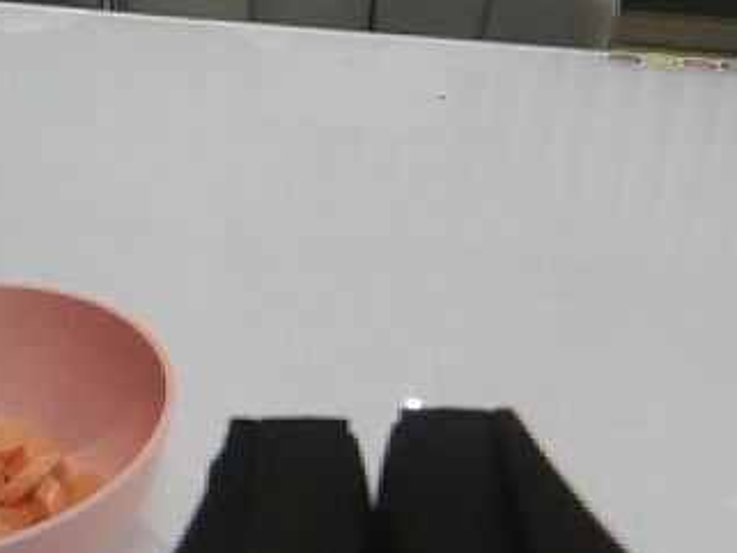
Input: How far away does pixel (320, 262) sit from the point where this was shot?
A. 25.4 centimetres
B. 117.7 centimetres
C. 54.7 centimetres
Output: C
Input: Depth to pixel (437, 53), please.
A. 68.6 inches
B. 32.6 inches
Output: B
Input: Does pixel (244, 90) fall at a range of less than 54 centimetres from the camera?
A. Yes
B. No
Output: B
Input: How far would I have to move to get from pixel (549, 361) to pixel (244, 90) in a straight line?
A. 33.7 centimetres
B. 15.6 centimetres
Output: A
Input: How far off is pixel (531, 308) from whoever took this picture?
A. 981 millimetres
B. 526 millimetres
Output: B
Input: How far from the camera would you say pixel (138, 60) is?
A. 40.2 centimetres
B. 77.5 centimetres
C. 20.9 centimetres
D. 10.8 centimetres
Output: B
